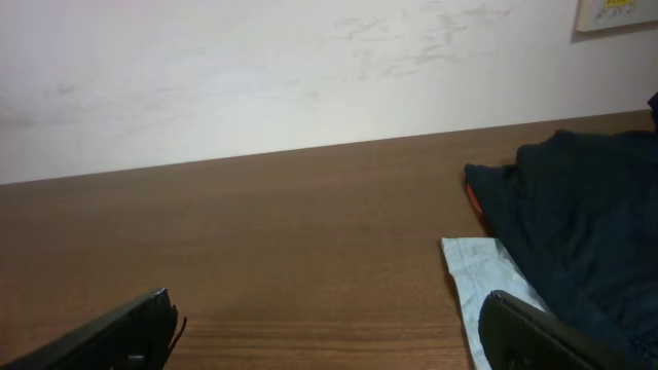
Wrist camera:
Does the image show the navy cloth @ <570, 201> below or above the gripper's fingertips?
above
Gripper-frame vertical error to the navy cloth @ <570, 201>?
8.5 cm down
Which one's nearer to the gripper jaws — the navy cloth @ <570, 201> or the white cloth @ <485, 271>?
the white cloth
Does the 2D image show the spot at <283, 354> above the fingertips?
no
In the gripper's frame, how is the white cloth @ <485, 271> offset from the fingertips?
14.4 cm right, 12.7 cm down, 17.1 cm forward
